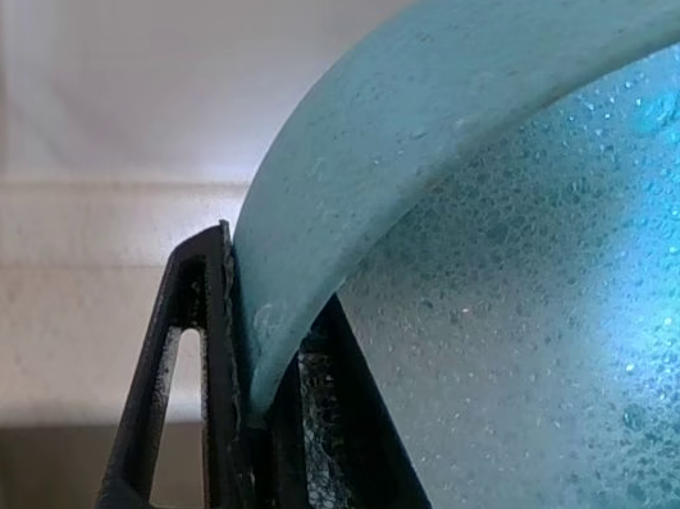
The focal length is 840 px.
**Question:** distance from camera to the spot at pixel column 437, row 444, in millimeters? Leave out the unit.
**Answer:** 183

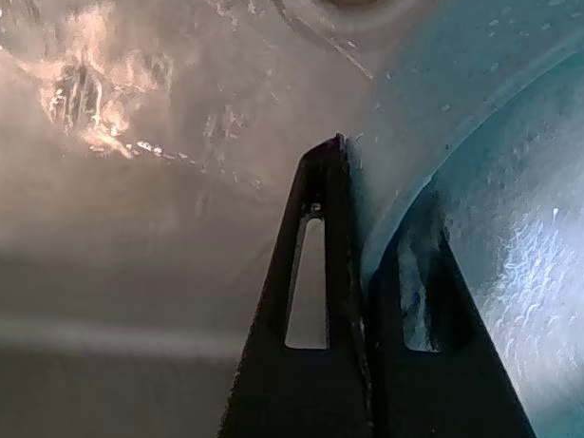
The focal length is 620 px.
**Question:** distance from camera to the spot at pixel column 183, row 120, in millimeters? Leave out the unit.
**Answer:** 317

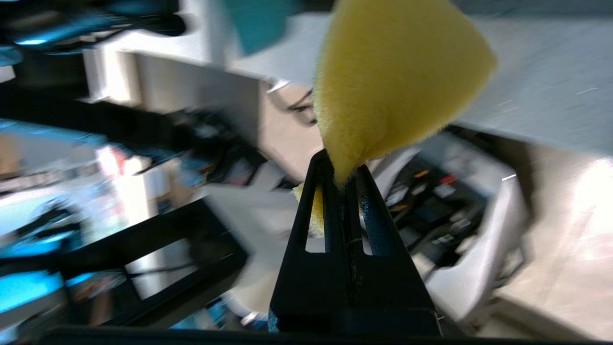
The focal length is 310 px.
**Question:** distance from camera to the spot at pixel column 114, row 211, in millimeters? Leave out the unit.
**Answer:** 1488

